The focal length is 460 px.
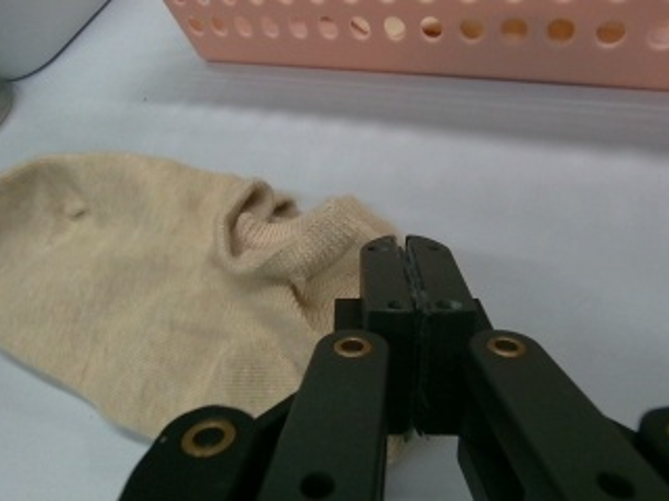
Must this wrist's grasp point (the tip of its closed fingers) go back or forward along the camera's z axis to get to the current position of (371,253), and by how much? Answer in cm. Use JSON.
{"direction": "back", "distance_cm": 1.7}

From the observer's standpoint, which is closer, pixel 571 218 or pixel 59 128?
pixel 571 218

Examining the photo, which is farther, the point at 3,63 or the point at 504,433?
the point at 3,63

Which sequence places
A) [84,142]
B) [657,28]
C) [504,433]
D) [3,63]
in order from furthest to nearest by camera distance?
[3,63] > [84,142] > [657,28] > [504,433]

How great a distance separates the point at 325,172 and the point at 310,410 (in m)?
0.12

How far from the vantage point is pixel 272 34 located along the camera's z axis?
0.665 ft

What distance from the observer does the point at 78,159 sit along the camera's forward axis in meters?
0.17

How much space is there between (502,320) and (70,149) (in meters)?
0.22

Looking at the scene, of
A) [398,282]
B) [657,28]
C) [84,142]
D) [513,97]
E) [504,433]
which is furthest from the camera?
[84,142]

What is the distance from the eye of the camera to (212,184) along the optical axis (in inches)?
6.43

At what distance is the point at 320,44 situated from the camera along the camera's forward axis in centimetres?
19.6

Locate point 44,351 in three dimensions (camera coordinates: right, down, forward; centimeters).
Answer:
(-9.1, 3.2, 14.9)

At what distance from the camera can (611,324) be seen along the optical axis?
0.365 ft

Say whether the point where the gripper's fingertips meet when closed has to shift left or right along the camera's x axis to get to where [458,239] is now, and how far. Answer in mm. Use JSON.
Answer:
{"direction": "right", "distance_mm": 22}

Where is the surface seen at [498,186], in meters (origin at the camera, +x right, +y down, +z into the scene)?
(0.054, -0.021, 0.145)

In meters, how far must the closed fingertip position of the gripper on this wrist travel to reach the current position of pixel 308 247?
0.03

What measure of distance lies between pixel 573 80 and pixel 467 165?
51 millimetres

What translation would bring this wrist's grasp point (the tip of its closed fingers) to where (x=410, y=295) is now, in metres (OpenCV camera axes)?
(-0.003, 0.002, -0.031)

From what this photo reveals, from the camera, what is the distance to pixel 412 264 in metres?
0.09

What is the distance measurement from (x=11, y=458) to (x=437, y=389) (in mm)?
139

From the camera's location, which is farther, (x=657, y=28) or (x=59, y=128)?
(x=59, y=128)

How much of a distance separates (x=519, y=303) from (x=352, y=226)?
0.166 feet

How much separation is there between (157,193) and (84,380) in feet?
0.21

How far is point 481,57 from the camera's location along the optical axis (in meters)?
0.17

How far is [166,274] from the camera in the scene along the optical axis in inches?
5.78

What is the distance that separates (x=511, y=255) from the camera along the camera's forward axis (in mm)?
130

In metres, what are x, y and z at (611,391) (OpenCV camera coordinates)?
(0.066, 0.034, 0.103)
